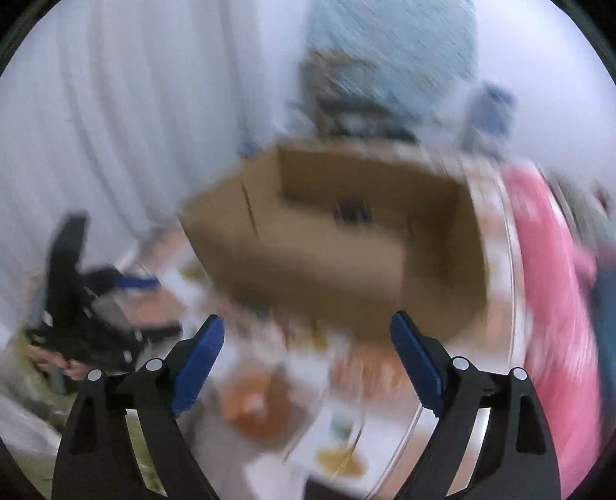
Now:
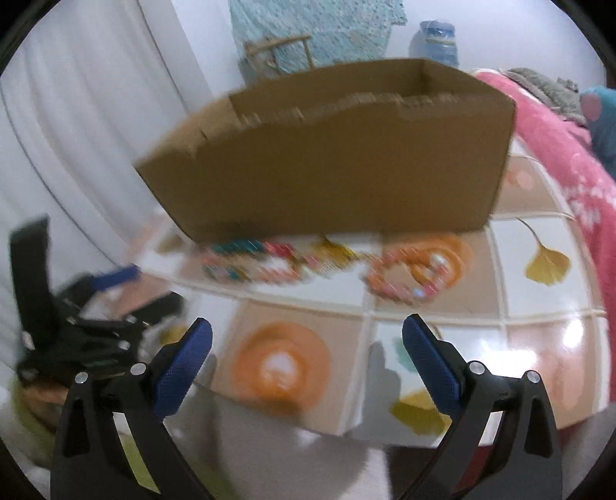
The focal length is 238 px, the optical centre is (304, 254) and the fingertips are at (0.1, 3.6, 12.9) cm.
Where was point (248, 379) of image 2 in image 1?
[233, 405]
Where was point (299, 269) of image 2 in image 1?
[289, 343]
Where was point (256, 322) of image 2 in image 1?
[248, 372]
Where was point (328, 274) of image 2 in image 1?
[307, 355]
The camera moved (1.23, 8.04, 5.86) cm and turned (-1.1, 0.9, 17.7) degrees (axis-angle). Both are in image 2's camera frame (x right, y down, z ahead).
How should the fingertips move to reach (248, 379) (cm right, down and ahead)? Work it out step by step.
In image 1: (233, 405)
Lens distortion: too large to triangulate
Estimated depth ≈ 13.5 cm
Right of the camera ≈ -3.6 cm
Down from the camera ≈ 8.0 cm
Offset = (right, down, depth) − fingertips = (-3.6, 8.0, 13.5) − (0.1, 3.6, 12.9) = (-3.7, 4.4, 0.6) cm
Between the fingers? no
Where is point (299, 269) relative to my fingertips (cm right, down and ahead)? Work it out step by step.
In image 1: (289, 343)
Lens distortion: too large to triangulate
Estimated depth ≈ 18.1 cm
Right of the camera = (x − centre x) × depth ÷ focal length = (299 − 304) × 18.1 ÷ 238 = -0.4 cm
Down from the camera = (y − centre y) × depth ÷ focal length = (269 − 254) × 18.1 ÷ 238 = 1.1 cm
Offset = (right, down, depth) − fingertips = (-0.4, 1.1, 18.1) − (0.1, 3.6, 12.9) = (-0.5, -2.5, 5.2) cm
Between the fingers? no
